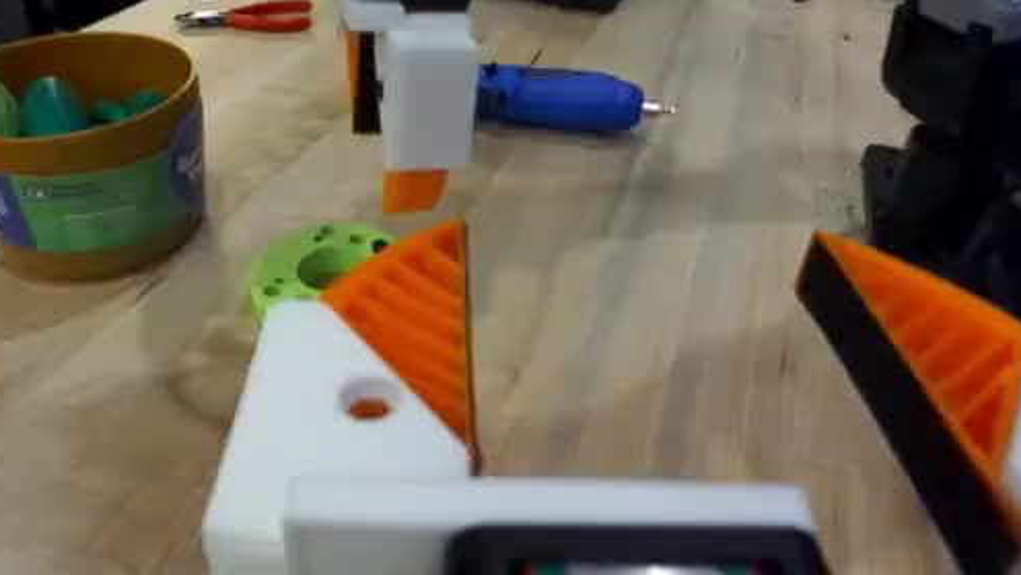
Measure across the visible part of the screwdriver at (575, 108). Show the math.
Actual size ≈ 4.4 cm
Endpoints: (574, 130), (578, 70)
Size in the image = √((578 − 574)² + (130 − 70)²) = 60 px
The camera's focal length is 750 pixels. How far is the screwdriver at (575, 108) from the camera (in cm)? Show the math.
Depth = focal length × actual size ÷ size in the image = 750 × 4.4 ÷ 60 = 55.0 cm
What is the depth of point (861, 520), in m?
0.317
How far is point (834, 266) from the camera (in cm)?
18.0
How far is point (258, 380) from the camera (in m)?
0.137
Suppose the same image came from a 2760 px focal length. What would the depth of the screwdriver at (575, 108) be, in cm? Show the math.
Depth = focal length × actual size ÷ size in the image = 2760 × 4.4 ÷ 60 = 202.4 cm
